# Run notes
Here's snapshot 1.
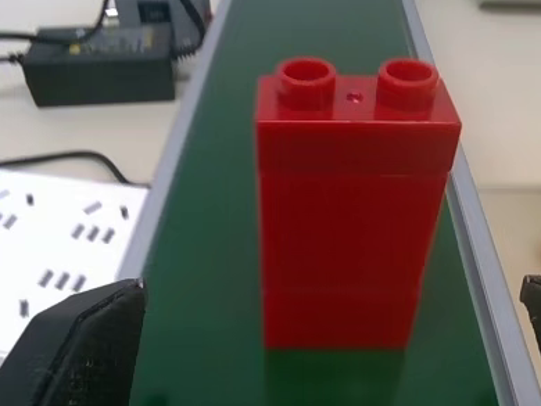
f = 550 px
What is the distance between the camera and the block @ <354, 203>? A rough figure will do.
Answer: About 95 mm.
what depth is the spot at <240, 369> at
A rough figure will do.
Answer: About 115 mm.
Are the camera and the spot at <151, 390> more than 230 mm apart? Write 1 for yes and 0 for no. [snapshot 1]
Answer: 0
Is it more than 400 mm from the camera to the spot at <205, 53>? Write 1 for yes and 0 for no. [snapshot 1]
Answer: 0
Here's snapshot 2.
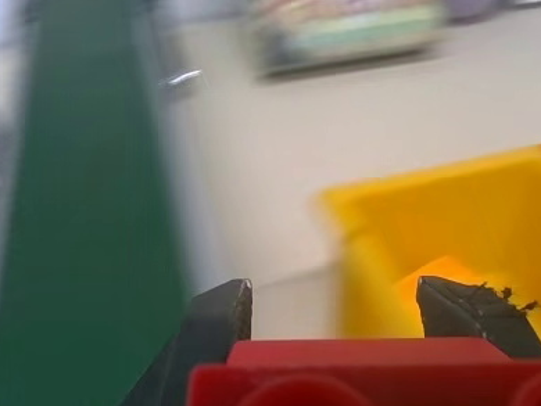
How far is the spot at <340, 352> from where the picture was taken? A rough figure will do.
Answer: About 81 mm.
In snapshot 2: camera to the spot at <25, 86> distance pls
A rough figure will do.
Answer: About 361 mm.
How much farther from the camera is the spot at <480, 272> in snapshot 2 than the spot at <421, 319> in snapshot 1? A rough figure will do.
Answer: 158 mm.
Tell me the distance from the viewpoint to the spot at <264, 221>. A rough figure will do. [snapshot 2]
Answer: About 356 mm.
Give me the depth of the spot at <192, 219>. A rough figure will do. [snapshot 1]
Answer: About 157 mm.
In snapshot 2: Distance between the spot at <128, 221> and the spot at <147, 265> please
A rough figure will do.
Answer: About 32 mm.
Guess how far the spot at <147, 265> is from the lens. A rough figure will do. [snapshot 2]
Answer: About 230 mm.
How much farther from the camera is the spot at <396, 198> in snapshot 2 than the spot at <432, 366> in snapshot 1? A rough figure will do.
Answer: 132 mm.
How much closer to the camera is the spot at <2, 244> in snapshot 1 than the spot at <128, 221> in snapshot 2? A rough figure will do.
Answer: 39 mm.
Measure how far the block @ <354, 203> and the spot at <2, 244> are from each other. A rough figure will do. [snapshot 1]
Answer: About 169 mm.
